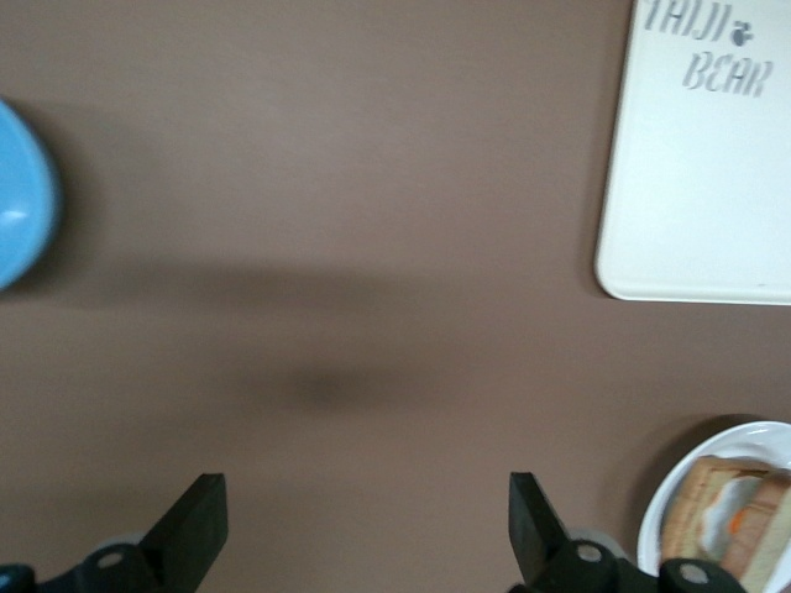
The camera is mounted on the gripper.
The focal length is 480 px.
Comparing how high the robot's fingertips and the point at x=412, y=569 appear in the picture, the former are higher.
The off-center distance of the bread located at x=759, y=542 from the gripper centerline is 12.7 in right.
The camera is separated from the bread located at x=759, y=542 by 16.3 in.
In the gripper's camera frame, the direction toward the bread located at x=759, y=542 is down.
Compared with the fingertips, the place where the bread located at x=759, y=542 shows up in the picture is lower.
